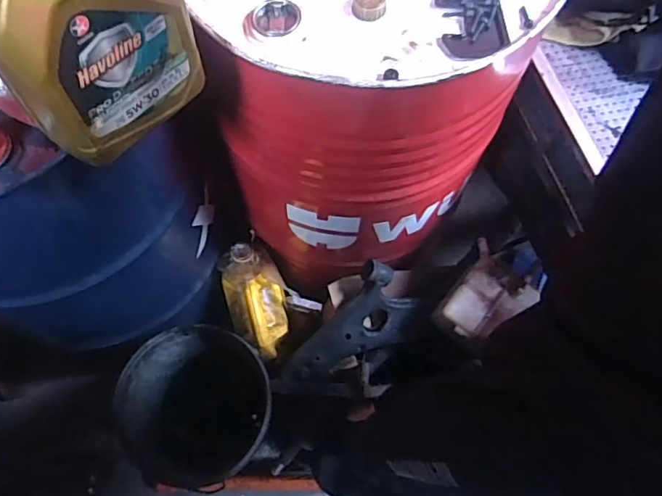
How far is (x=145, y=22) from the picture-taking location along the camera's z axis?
496 mm

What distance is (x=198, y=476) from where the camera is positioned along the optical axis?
120.5cm

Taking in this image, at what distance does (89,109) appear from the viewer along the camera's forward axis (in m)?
0.509

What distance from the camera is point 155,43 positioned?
20.52 inches

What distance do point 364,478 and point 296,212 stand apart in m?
0.567

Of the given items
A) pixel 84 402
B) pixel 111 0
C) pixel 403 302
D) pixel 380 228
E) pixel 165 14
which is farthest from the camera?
pixel 84 402

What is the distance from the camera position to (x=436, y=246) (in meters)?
1.377

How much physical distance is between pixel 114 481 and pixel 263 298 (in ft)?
1.935

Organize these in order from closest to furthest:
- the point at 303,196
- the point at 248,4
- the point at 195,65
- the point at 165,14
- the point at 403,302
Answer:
1. the point at 165,14
2. the point at 195,65
3. the point at 248,4
4. the point at 303,196
5. the point at 403,302

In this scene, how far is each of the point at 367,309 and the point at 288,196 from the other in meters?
0.328

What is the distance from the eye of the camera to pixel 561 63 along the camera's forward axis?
965 millimetres

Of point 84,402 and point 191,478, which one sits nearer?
point 191,478

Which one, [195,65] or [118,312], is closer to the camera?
[195,65]

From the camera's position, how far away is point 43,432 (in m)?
1.268

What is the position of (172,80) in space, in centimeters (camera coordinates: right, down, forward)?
(-17.7, -18.6, 57.5)

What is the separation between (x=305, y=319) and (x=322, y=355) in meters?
0.114

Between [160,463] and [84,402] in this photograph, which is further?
[84,402]

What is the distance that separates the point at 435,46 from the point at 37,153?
521mm

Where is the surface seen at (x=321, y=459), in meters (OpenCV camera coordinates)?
(-0.021, 0.450, 1.114)

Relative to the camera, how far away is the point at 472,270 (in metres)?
1.066

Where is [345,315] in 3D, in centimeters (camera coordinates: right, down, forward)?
(3.1, 14.5, 111.7)

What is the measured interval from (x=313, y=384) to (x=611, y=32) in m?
0.893

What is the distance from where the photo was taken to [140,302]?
1084 millimetres
